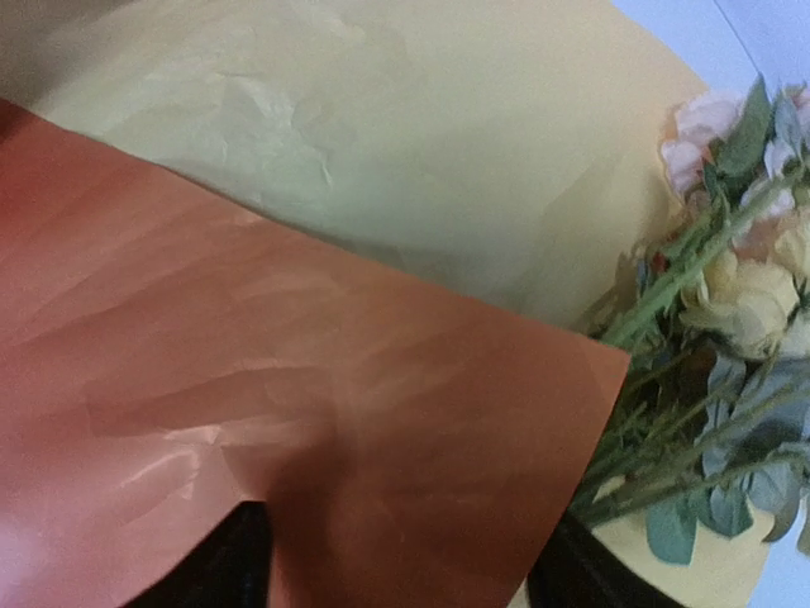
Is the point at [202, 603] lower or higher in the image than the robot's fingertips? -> lower
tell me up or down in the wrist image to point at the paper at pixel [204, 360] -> up
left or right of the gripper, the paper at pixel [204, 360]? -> left
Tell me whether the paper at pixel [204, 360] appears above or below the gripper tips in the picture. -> above
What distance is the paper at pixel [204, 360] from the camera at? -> 11.7 cm
